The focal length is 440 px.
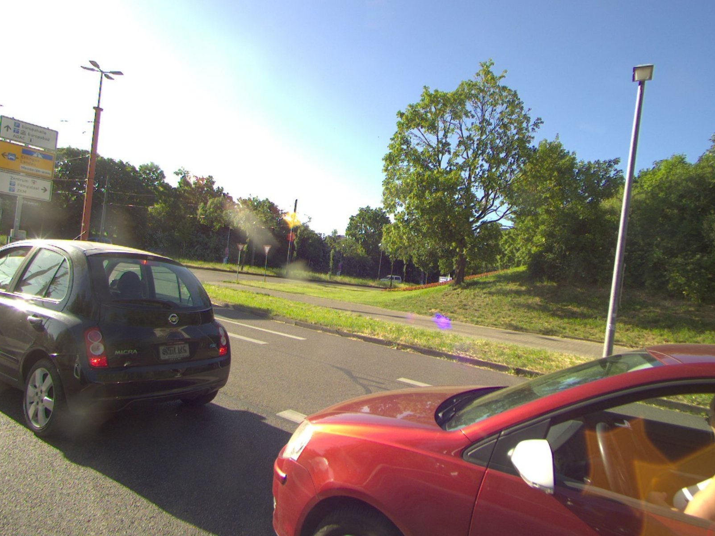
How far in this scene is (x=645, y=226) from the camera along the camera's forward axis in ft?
64.1

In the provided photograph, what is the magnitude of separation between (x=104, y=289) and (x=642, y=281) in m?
20.8

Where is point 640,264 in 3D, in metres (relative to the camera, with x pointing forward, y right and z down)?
(18.68, 11.81, -0.15)

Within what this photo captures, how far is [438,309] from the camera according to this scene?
20869mm

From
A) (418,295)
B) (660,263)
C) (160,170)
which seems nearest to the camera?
(660,263)

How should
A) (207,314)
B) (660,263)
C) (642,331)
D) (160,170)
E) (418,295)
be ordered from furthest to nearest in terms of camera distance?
(160,170)
(418,295)
(660,263)
(642,331)
(207,314)

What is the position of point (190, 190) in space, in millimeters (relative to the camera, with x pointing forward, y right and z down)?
(73661, -28010, -12472)

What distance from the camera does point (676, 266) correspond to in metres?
17.6

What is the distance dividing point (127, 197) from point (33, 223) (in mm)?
13553

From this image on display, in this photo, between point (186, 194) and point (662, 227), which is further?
point (186, 194)

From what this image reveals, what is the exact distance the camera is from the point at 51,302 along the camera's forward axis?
4066 millimetres

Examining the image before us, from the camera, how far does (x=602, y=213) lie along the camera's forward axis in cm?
2272

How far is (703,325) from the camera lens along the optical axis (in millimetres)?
15329

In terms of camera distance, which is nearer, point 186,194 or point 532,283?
point 532,283

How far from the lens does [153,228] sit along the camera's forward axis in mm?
72208

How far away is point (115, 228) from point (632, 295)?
71.5m

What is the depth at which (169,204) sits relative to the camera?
7212 cm

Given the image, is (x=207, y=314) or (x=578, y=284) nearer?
(x=207, y=314)

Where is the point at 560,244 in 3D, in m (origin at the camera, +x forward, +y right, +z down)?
(21.33, 9.69, -1.04)

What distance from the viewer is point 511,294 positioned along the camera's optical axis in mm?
20942

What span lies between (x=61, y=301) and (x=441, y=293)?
21.6 m

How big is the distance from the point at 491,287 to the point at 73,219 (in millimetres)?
62273

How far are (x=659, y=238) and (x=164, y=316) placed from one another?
68.2ft
